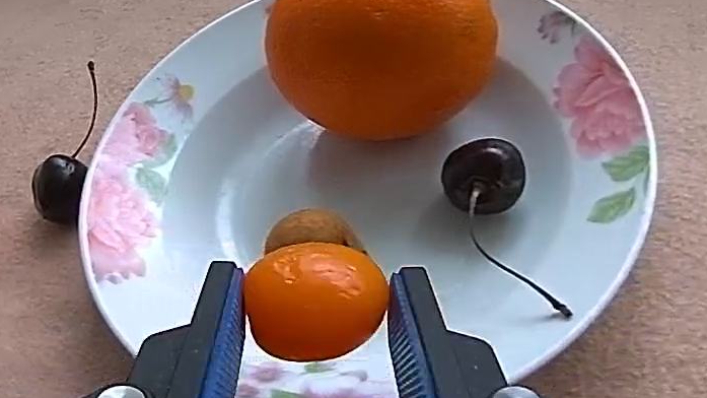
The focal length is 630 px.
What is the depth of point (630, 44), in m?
0.227
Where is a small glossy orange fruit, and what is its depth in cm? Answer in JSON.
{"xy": [317, 303], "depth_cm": 11.1}
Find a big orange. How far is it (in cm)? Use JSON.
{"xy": [381, 39], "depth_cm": 17.8}
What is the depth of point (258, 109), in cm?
23.7
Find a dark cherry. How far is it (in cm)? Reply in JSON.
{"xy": [485, 176], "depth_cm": 17.6}
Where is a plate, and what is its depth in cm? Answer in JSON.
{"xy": [630, 216], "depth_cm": 14.5}
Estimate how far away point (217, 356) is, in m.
0.091
